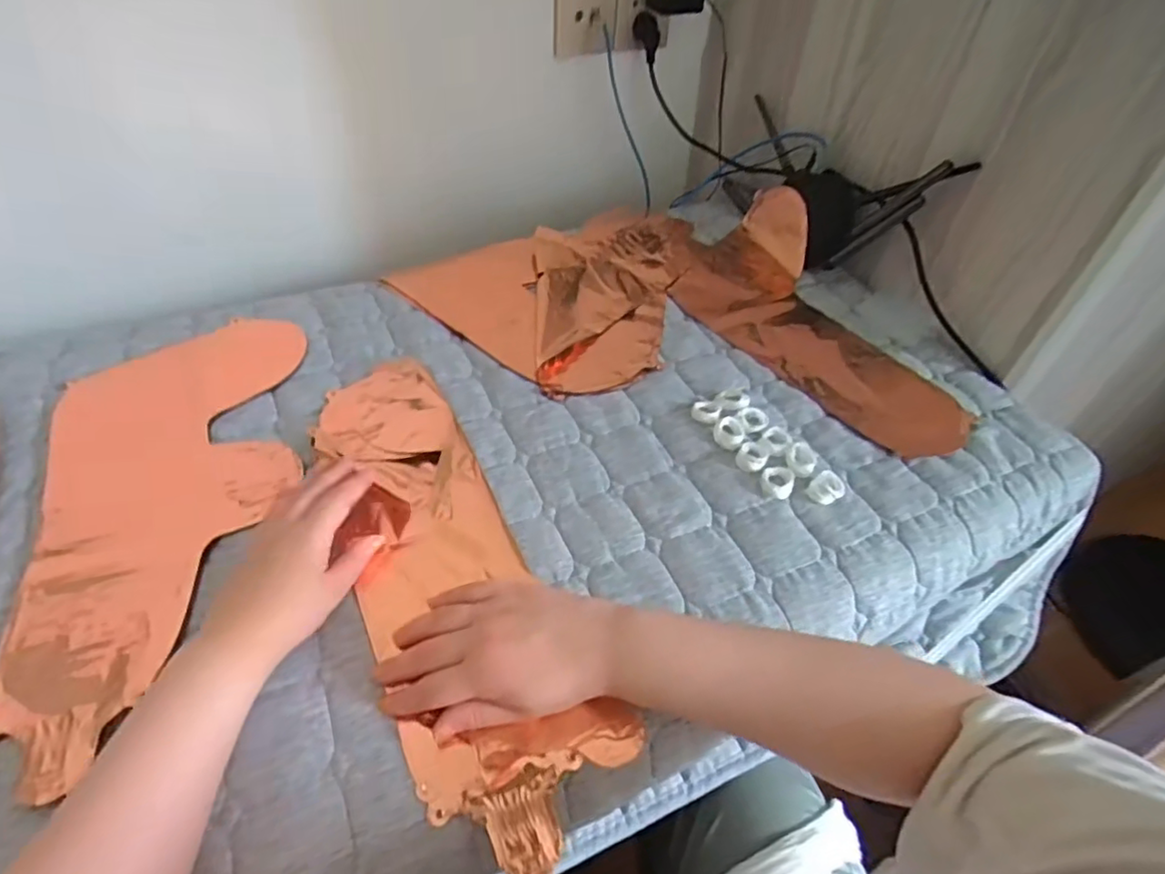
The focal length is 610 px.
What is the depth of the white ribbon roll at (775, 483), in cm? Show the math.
Edges: (759, 482), (795, 482)
True size ~ 3.1 cm
Size in the image = 795 - 759 = 36 px
Distance from the camera = focal length * true size / size in the image = 610 * 3.1 / 36 = 52.5 cm
